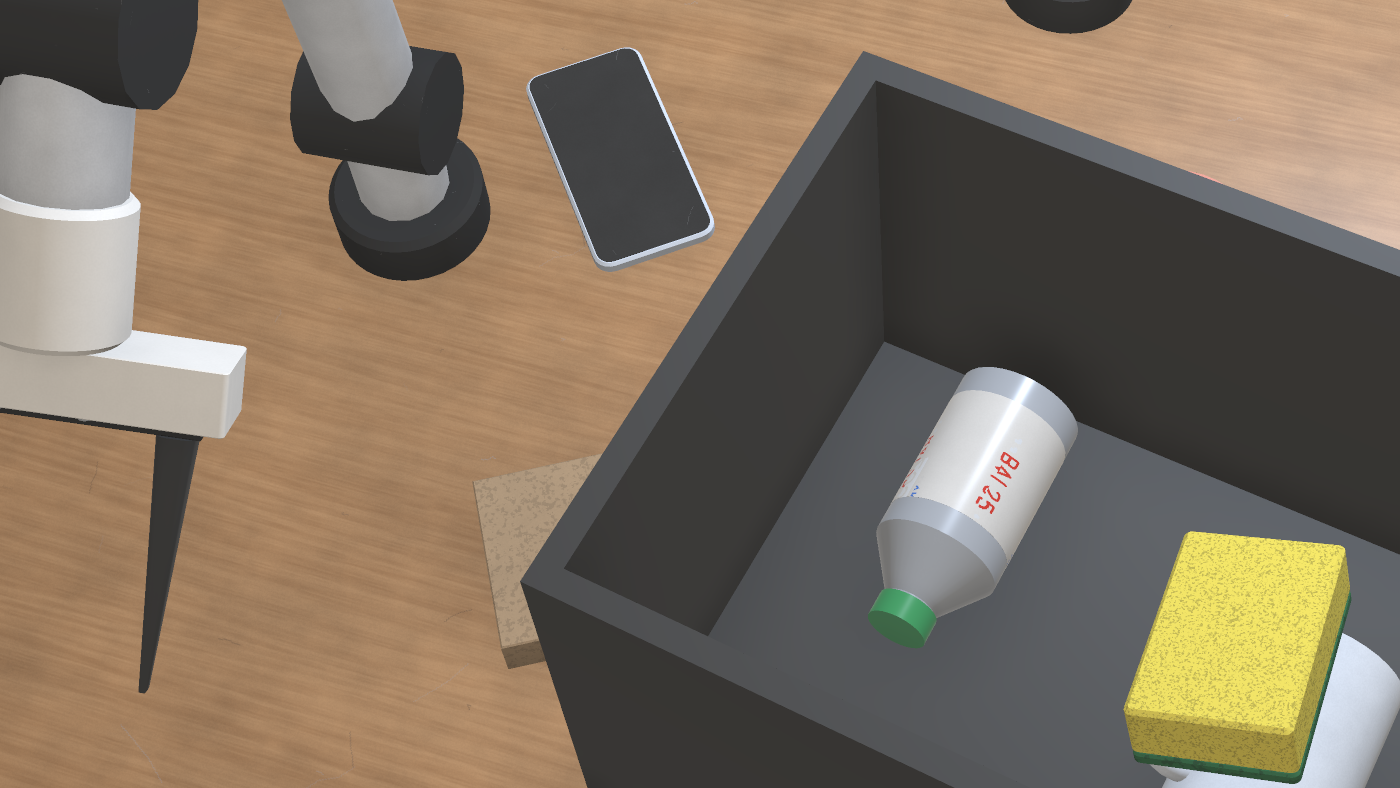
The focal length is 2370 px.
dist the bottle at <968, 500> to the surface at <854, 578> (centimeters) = 8.4
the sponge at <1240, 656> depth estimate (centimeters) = 99.3
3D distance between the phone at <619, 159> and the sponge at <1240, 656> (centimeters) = 48.6
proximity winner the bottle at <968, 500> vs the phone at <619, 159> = bottle
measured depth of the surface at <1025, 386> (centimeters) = 115.2
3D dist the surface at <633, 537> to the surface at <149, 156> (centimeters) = 49.3
